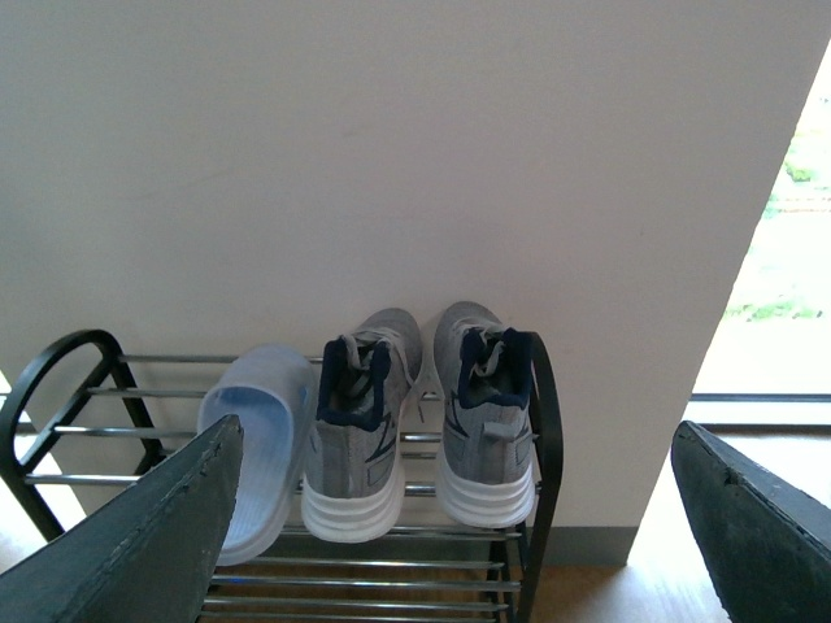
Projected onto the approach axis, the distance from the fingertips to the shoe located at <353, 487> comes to 8.0 inches.
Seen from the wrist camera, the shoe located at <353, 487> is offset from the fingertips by 2.2 inches to the left.
